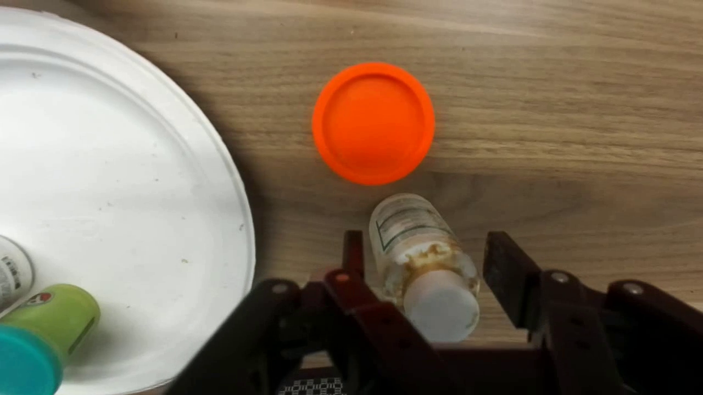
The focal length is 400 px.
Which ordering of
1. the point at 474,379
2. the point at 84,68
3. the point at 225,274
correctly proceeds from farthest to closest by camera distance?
the point at 225,274 > the point at 84,68 > the point at 474,379

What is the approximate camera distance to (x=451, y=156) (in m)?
0.23

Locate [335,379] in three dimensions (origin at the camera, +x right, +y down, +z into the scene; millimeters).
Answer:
(-11, 114, 256)

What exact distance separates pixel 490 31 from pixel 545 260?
0.14 meters

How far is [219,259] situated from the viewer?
232 millimetres

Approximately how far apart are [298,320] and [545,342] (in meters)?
0.06

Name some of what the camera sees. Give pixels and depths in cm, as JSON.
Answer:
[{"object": "cap", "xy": [442, 308], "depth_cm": 14.6}, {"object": "white-capped bottle", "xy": [418, 258], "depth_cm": 16.1}, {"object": "tabletop", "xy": [549, 110], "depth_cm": 22.3}, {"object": "white plate", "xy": [148, 181], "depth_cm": 22.4}]

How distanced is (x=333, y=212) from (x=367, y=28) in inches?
4.00

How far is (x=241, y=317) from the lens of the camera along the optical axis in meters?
0.10

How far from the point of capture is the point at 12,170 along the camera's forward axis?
0.719ft

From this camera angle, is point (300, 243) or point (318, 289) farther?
point (300, 243)

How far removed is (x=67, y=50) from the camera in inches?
7.28

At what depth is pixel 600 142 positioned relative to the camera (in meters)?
0.23

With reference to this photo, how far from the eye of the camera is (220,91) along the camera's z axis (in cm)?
21.3

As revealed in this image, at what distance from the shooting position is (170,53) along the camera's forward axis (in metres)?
0.21

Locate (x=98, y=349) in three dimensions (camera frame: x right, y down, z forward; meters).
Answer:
(-0.160, 0.094, 0.253)

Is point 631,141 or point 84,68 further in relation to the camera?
point 631,141

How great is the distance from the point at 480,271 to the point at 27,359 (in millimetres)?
246
